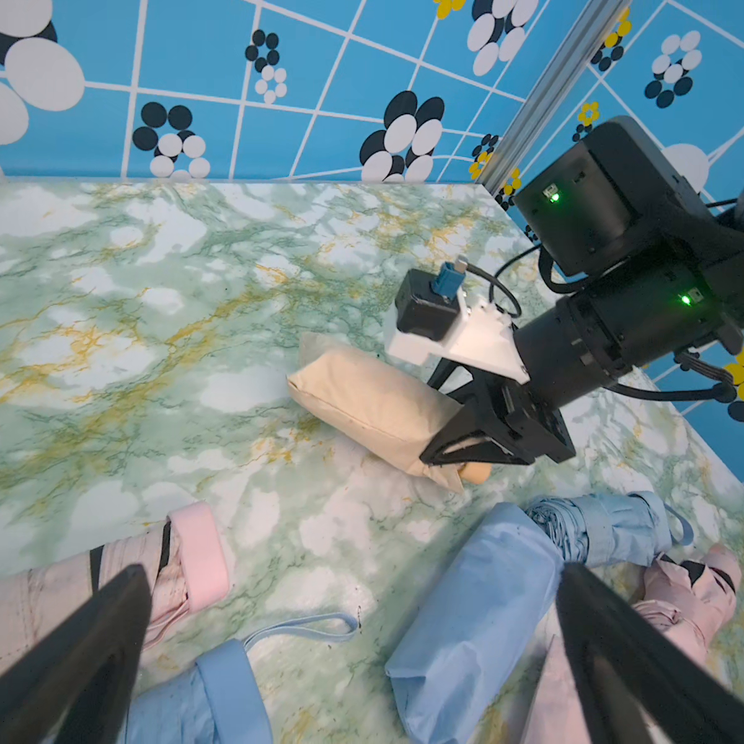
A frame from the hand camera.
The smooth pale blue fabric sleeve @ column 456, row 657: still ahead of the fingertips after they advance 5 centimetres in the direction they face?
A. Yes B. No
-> A
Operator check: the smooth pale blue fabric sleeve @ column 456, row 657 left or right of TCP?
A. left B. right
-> B
